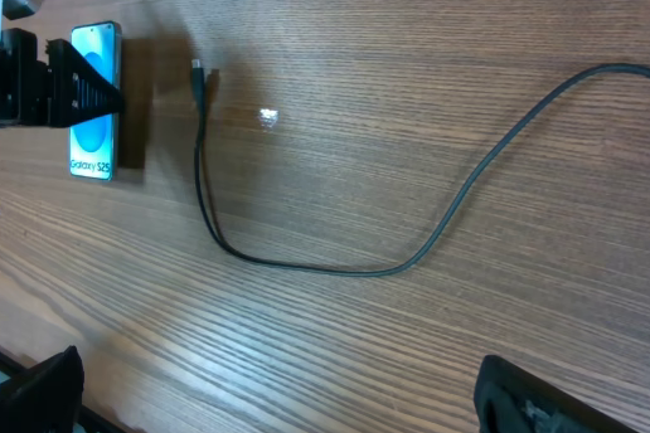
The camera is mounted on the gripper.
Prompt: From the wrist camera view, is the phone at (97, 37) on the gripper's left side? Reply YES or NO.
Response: YES

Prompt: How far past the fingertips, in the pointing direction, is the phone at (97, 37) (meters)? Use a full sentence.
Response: Ignoring sideways offset, the phone at (97, 37) is ahead of the fingertips along the approach axis by 0.340 meters.

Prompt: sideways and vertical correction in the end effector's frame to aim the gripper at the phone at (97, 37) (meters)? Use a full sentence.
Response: Aligning the claw with the phone at (97, 37) in the gripper's frame takes 0.171 meters left and 0.073 meters up.

